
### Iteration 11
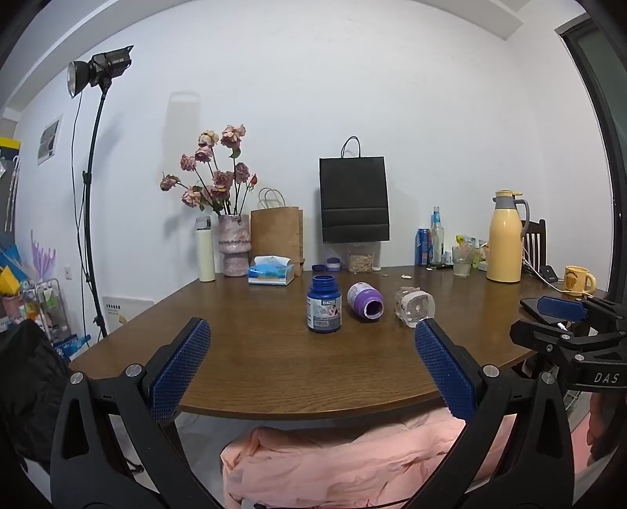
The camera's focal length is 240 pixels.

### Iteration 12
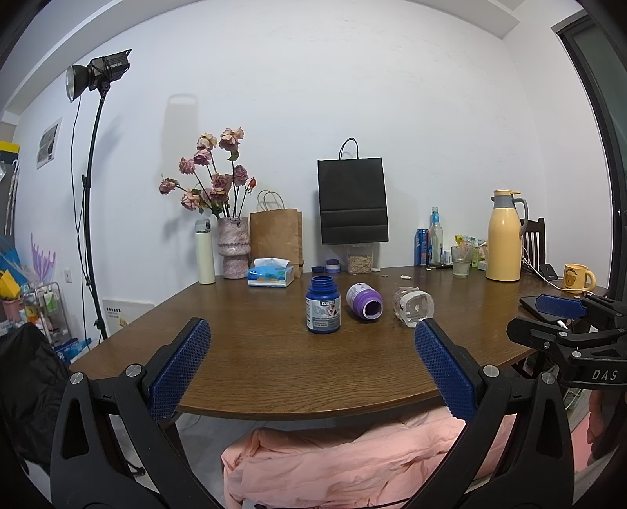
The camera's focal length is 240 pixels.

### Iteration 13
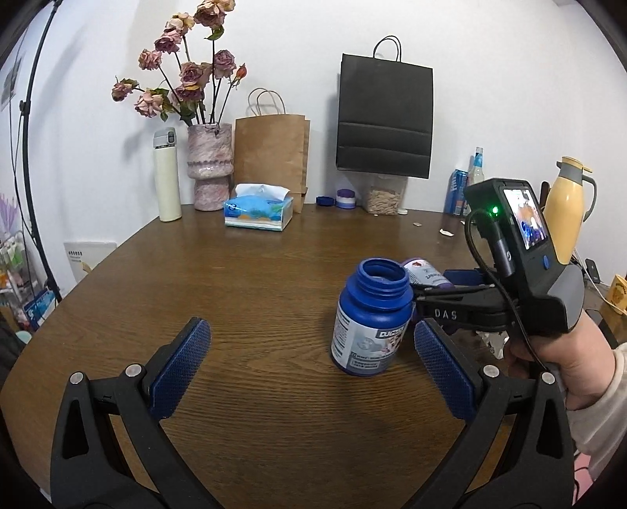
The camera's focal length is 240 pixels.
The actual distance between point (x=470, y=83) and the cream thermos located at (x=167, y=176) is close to 101.6 cm.
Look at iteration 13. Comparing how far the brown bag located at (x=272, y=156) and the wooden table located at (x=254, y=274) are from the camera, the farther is the brown bag.
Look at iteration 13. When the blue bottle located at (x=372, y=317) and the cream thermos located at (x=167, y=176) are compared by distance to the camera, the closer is the blue bottle.
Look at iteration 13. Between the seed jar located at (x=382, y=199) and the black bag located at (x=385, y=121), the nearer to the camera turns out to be the black bag.
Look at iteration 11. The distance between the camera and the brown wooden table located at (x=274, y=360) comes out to 33.0 cm.
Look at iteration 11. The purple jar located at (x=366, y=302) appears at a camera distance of 44.4 cm.
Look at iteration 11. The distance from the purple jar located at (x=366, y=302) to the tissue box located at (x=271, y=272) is 39.4 cm.
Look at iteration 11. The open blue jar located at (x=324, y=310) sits 41.0 cm from the camera.
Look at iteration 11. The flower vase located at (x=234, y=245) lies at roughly 87.6 cm from the camera.
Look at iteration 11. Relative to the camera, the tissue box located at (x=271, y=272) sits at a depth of 76.1 cm.
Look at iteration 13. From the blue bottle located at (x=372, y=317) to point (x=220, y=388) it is 14.2 cm.
